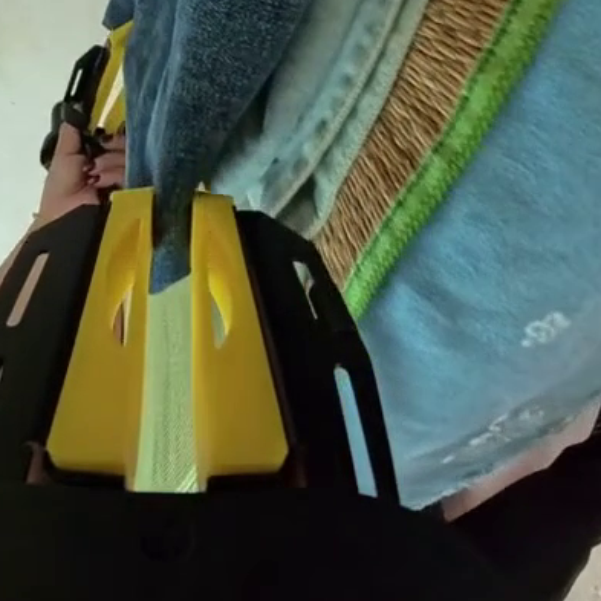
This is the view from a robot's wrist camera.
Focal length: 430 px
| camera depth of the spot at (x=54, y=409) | 6.4 centimetres |
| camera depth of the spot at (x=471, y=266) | 19.3 centimetres |
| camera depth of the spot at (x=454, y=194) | 16.7 centimetres |
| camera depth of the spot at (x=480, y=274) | 19.5 centimetres |
